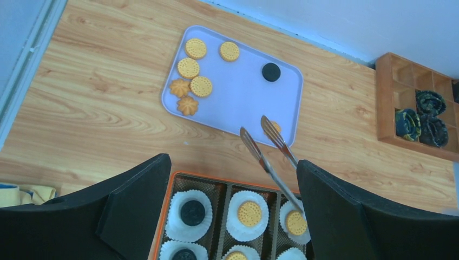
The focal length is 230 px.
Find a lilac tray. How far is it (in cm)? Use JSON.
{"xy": [246, 97], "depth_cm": 53.6}
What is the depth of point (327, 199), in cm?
10.0
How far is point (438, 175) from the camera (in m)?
0.688
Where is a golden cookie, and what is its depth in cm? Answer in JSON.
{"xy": [187, 65], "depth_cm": 49.7}
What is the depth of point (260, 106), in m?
0.542
